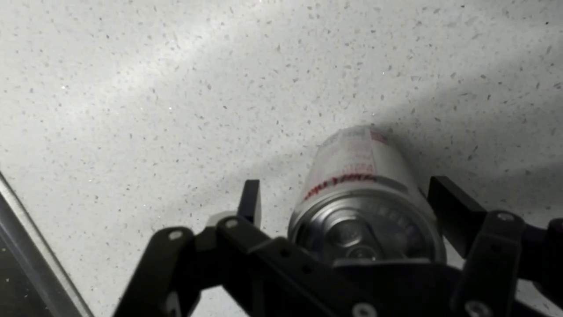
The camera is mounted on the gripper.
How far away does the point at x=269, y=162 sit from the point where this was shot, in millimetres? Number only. 211
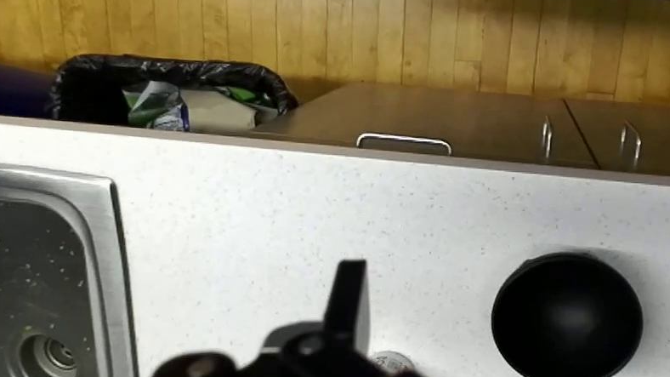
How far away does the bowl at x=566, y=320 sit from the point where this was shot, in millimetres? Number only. 522
